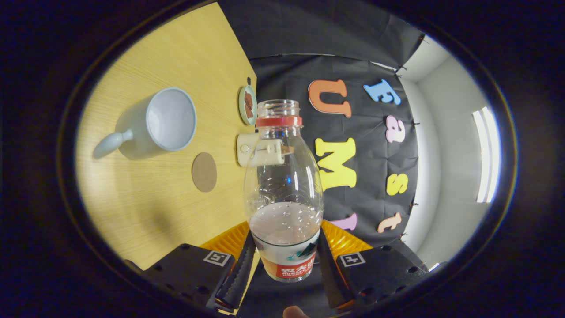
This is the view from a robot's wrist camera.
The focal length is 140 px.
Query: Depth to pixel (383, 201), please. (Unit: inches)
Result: 36.9 inches
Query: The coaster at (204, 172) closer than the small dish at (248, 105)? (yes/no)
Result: Yes
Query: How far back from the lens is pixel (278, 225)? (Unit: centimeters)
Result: 9.1 centimeters
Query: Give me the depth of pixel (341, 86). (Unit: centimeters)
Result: 85.6 centimeters
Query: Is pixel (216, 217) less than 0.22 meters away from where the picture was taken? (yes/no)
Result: No
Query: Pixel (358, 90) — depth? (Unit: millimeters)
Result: 871 millimeters
